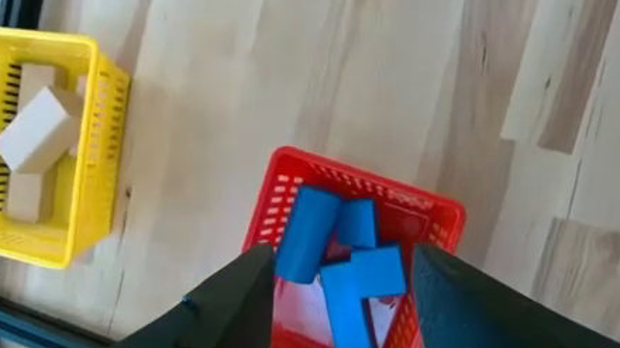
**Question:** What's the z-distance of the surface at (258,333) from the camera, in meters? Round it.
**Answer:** 0.08 meters

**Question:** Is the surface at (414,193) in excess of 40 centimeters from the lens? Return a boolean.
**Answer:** False

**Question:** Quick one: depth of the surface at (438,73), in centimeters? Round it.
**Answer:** 31 centimeters

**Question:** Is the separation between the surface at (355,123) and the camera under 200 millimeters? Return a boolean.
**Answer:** False

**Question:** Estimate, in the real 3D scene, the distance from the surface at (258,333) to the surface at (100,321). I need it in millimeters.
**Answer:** 334 millimeters

